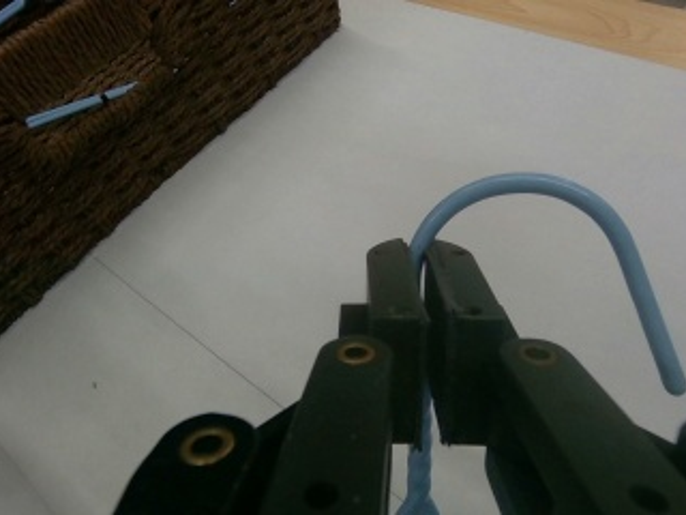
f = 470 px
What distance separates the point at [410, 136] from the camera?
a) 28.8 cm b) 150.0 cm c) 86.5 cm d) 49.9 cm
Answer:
a) 28.8 cm
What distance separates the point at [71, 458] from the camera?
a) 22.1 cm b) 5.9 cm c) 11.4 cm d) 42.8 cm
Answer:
a) 22.1 cm
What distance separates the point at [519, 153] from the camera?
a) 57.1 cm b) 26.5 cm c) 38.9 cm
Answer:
b) 26.5 cm
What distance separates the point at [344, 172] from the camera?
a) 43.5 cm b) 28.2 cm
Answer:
b) 28.2 cm
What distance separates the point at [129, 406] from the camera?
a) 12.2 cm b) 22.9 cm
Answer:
b) 22.9 cm
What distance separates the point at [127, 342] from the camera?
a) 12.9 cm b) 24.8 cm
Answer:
b) 24.8 cm
